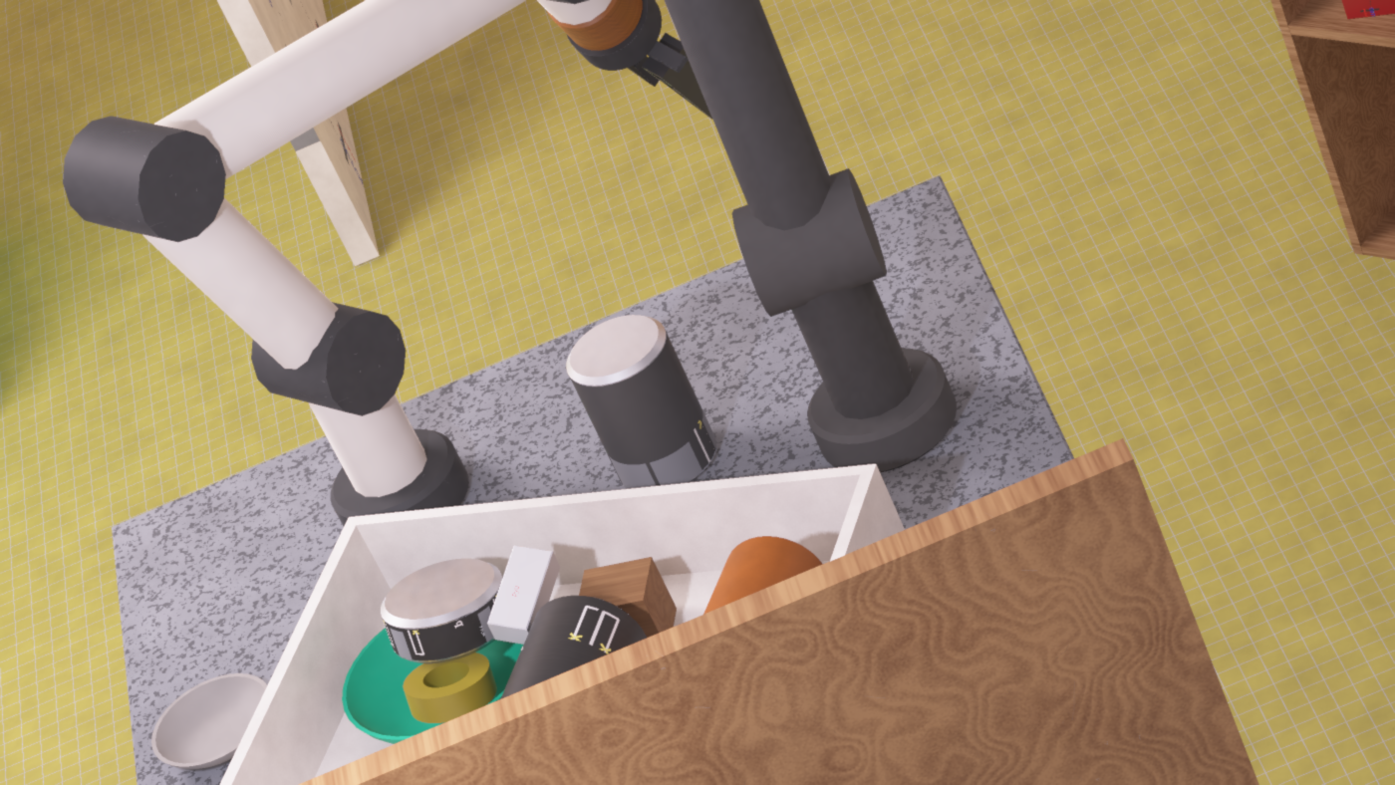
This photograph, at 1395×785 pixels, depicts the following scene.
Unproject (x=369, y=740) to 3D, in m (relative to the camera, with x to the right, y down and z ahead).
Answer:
(-0.222, 0.235, 2.631)

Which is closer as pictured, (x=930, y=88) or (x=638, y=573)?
(x=638, y=573)

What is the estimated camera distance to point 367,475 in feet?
9.127

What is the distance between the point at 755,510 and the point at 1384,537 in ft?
4.530

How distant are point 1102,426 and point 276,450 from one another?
42.23 inches

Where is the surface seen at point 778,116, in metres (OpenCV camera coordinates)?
(0.053, -0.180, 2.537)

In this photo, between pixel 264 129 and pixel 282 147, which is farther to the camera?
pixel 282 147

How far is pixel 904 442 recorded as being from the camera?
264.4cm

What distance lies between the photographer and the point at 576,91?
16.547 feet

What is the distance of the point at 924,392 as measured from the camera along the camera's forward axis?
2.655 meters

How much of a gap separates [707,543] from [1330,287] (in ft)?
5.523

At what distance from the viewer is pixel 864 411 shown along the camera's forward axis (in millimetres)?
2652

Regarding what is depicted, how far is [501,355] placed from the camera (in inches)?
182.19

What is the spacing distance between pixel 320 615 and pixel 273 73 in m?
0.369

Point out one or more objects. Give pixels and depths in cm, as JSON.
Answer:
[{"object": "box", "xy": [522, 593], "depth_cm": 257.5}]

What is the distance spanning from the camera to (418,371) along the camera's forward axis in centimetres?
466.5

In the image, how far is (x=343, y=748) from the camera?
263.5 centimetres
